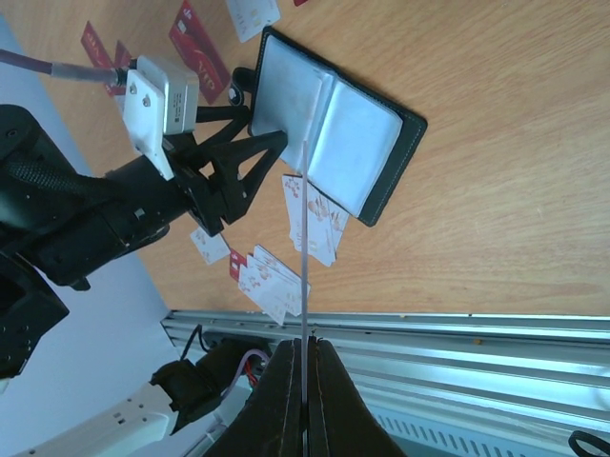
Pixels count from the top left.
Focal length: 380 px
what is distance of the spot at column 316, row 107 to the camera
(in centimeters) 28.7 cm
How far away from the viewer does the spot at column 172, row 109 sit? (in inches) 9.5 in
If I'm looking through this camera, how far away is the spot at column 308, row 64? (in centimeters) 27.9 cm
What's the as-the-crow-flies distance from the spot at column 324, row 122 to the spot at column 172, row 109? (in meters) 0.112 m
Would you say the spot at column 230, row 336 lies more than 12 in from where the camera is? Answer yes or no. yes
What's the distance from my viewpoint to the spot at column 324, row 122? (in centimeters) 29.0 cm
